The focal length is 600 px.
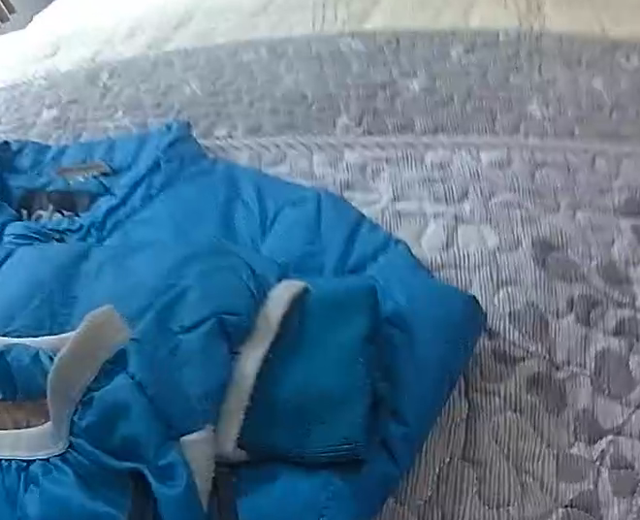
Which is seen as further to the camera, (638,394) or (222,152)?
(222,152)

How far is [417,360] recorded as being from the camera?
21.3 cm

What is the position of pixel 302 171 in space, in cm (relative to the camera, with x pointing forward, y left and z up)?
(33.9, 0.9, 5.1)

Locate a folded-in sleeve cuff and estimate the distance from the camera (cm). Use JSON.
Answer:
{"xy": [313, 373], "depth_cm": 20.1}

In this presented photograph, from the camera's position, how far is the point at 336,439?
0.607 feet

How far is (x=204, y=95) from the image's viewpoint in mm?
418

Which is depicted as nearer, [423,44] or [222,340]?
[222,340]

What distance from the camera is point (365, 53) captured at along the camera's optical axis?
0.42 meters

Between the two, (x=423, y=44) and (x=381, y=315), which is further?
(x=423, y=44)

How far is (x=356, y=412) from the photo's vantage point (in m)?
0.19

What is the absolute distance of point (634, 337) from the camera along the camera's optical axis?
0.771 ft

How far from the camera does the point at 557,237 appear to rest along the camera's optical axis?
0.912 ft

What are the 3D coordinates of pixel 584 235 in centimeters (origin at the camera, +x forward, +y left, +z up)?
(27.8, -13.4, 1.5)

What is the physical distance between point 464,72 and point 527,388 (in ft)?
0.79

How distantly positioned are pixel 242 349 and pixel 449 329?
7.9 centimetres

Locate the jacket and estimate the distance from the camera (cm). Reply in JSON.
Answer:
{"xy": [179, 257], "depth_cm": 24.4}

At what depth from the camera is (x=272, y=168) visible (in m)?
0.34

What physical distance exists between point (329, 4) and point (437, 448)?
415 mm

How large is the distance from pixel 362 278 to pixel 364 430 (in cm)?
6.6
